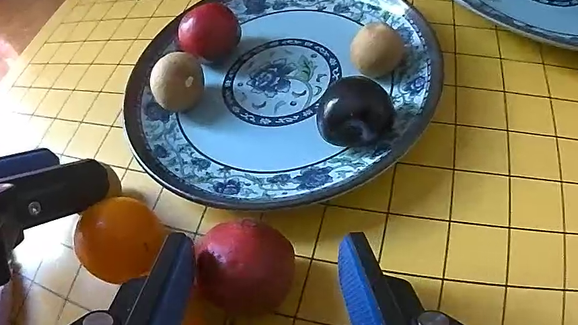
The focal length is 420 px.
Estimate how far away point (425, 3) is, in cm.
21.3
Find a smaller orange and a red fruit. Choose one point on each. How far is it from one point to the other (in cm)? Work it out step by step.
Smaller orange: pixel (120, 236), depth: about 13.4 cm
Red fruit: pixel (243, 260), depth: about 11.9 cm
Offset across the image: about 4.4 cm
Depth offset = 13.4 - 11.9 = 1.5 cm
Distance = sqrt(offset across the image^2 + depth offset^2) = sqrt(4.4^2 + 1.5^2) = 4.6 cm
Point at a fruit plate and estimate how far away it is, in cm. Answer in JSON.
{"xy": [251, 148], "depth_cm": 17.3}
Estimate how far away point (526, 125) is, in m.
0.154
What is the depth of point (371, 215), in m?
0.148
